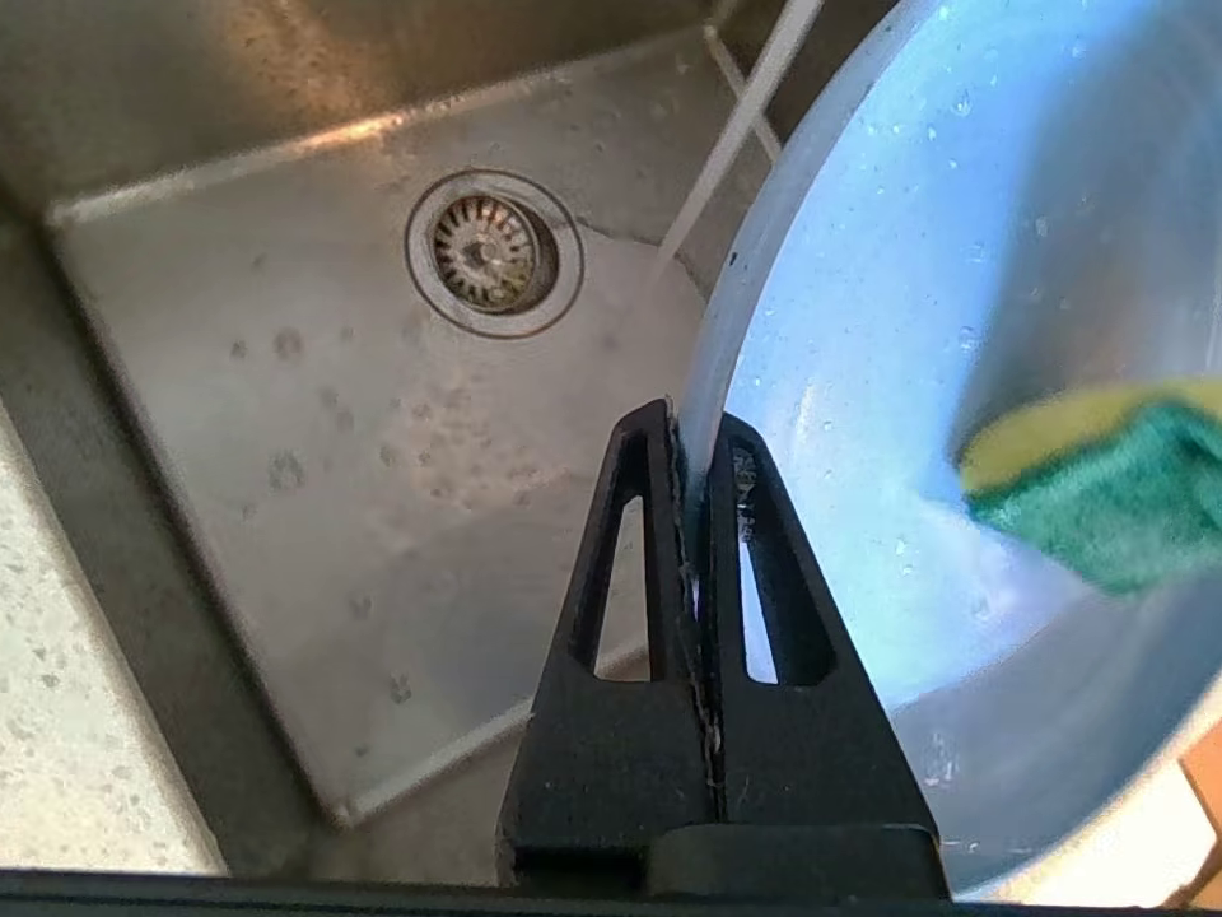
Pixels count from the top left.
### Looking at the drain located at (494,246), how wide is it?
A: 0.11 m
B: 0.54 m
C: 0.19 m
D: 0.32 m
A

